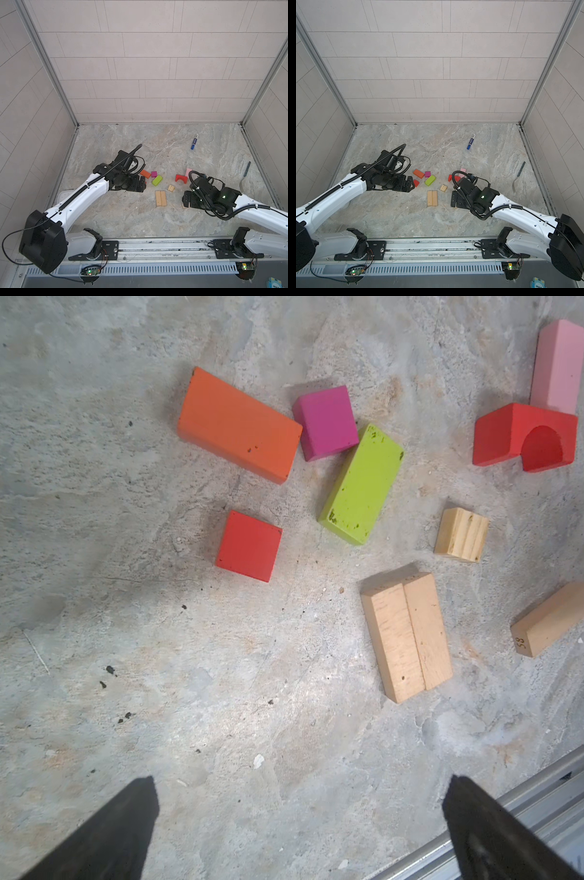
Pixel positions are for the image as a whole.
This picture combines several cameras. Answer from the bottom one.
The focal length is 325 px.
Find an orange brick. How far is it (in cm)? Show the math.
Position in the image: (238, 424)
Opposite edges: (224, 457), (252, 398)
Apparent size = √((252 - 224)² + (457 - 398)²) = 65 px
Physical size ≈ 3.3 cm
Distance = focal length × physical size / apparent size = 325 × 3.3 / 65 = 16.5 cm
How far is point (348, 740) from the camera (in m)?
0.233
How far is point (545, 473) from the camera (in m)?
0.261
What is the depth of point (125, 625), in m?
0.177
